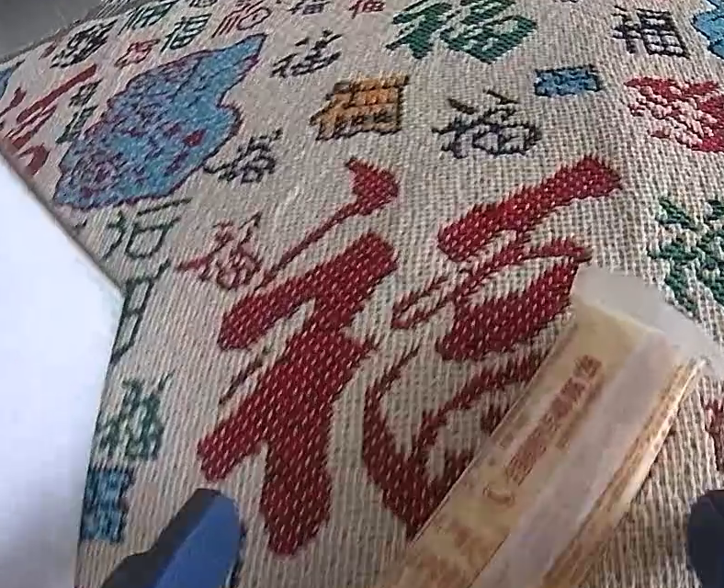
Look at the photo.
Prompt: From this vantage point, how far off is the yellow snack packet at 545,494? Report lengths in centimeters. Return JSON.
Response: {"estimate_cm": 9.7}

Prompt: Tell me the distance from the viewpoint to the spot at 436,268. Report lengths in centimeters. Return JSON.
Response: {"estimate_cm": 14.9}

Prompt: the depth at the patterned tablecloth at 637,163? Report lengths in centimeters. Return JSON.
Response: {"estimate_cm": 15.3}

